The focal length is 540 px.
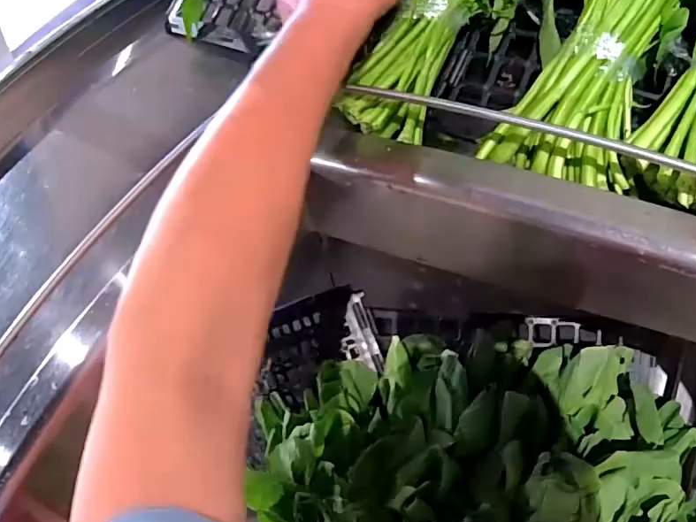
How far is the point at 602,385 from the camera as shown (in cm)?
44.3

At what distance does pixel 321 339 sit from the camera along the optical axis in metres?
0.581

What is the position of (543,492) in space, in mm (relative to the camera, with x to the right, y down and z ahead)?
(148, 185, 381)

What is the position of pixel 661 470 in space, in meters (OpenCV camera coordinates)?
(0.257, 0.181, 0.378)

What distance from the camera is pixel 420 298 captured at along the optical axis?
2.355ft

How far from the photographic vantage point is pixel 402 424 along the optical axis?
484 millimetres

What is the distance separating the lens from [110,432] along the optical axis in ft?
0.614

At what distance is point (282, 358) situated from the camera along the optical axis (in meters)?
0.583

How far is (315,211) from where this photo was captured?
0.392m

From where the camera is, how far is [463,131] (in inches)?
14.59

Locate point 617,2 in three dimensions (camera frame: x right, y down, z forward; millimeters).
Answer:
(156, -161, 273)

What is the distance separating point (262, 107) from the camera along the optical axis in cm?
25.7
